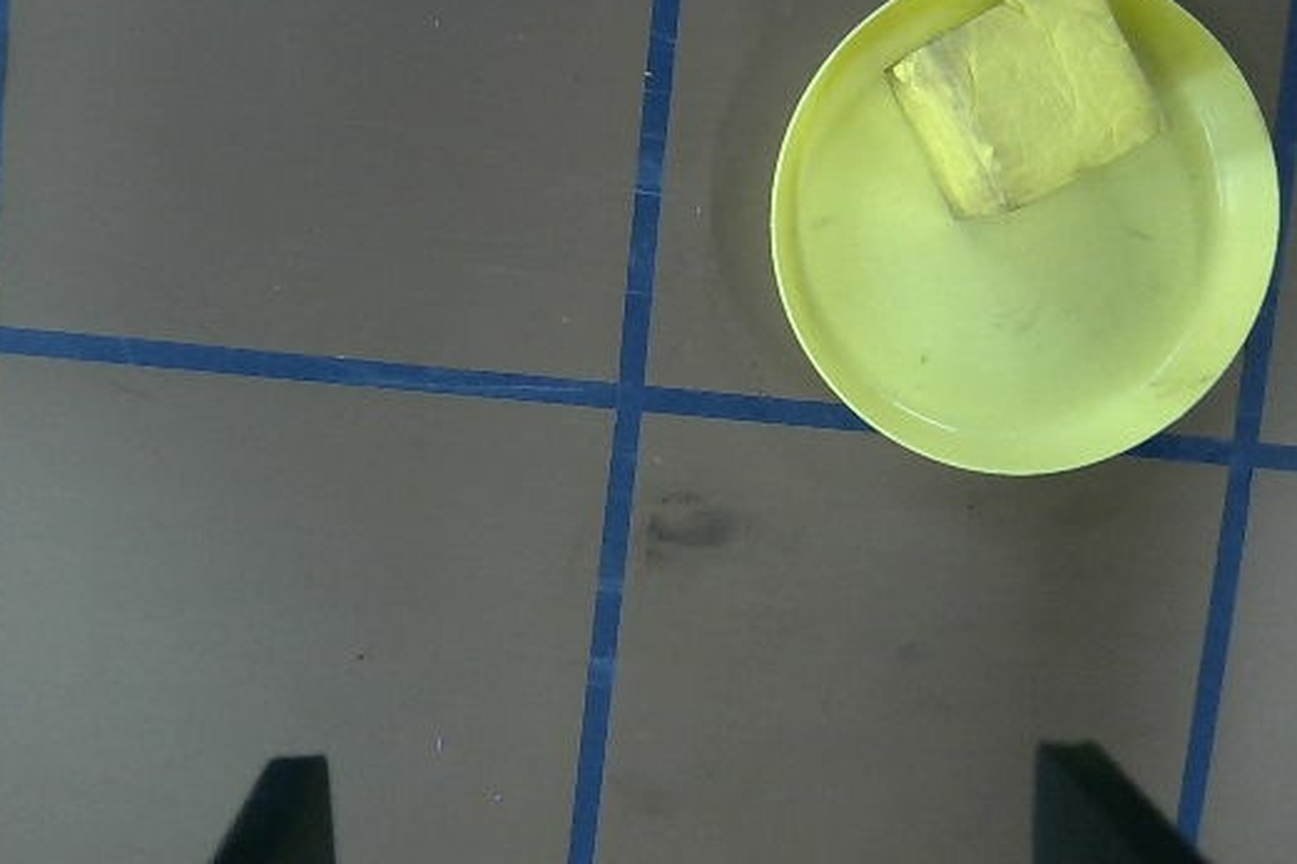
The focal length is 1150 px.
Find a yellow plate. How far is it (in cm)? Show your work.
Position in the image: (1034, 339)
Endpoints: (772, 215), (1278, 215)
Size in the image = 1278 - 772 = 506 px
Actual size ≈ 18.6 cm
Distance = focal length · actual size / size in the image = 1150 · 18.6 / 506 = 42.3 cm
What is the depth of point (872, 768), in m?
0.454
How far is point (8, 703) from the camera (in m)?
0.443
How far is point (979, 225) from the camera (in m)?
0.434
